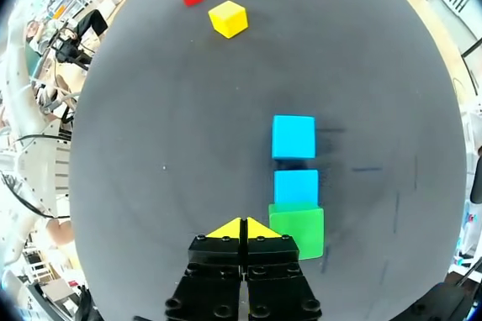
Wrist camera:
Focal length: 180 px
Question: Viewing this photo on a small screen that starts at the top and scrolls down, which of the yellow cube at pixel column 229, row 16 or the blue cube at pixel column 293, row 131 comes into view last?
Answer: the blue cube

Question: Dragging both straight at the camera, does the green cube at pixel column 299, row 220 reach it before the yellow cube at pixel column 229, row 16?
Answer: yes

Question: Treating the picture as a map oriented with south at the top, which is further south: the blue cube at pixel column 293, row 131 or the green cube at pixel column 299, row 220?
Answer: the blue cube

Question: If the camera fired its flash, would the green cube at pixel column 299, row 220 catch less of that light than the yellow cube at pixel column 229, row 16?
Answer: no

